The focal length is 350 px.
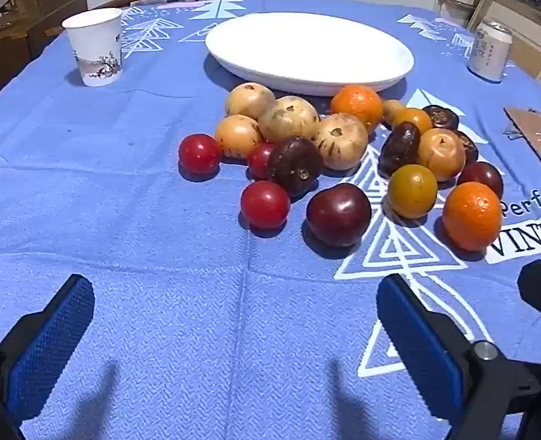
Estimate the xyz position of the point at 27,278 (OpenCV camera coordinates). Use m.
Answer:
(-0.150, 0.041, 0.175)

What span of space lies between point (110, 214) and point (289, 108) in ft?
0.494

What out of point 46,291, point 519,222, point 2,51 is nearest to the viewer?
point 46,291

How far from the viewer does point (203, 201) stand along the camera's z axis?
235 mm

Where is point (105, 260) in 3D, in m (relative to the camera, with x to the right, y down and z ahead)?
(-0.100, 0.027, 0.194)

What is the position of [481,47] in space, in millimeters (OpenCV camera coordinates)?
(338, -252, 412)

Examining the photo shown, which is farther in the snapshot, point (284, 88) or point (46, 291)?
point (284, 88)

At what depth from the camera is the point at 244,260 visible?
0.204m

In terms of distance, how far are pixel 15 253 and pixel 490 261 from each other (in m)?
0.327

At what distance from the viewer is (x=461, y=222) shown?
0.660ft

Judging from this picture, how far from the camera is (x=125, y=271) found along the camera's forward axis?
0.625 feet

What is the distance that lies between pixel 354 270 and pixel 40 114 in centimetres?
34.2

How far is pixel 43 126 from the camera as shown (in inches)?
11.16

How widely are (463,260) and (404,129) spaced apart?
4.23 inches

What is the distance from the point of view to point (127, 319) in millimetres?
170

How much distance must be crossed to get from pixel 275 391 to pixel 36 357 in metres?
0.116

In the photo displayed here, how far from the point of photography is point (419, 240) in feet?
0.733

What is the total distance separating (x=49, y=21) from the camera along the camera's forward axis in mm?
862

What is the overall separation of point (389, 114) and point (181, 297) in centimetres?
24.6

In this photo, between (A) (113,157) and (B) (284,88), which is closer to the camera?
(A) (113,157)

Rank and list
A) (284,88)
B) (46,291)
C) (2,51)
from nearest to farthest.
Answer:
(46,291), (284,88), (2,51)

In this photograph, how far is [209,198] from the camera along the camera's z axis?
0.778 ft

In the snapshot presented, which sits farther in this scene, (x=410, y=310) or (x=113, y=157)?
(x=113, y=157)
